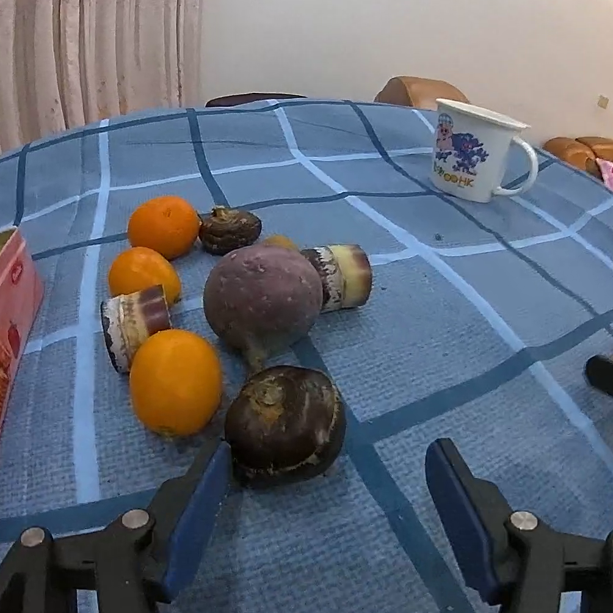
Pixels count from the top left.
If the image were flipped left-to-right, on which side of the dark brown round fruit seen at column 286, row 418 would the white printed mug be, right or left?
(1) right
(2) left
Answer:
2
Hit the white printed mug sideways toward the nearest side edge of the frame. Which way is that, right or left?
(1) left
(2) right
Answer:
2
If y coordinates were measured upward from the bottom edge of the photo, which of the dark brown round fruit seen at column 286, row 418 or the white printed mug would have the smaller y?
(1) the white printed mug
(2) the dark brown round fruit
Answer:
2
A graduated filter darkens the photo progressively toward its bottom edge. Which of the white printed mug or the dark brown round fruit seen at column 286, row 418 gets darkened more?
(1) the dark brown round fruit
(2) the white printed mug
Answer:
1
